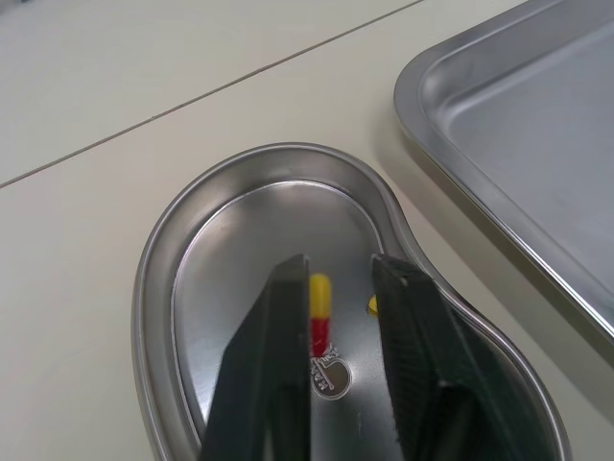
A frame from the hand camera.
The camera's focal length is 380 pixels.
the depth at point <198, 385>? Close to 14.3 cm.
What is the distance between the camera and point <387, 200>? I'd estimate 15.7 cm.
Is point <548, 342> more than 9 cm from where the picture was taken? yes
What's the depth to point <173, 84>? Around 23.3 cm.
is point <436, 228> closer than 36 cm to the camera yes
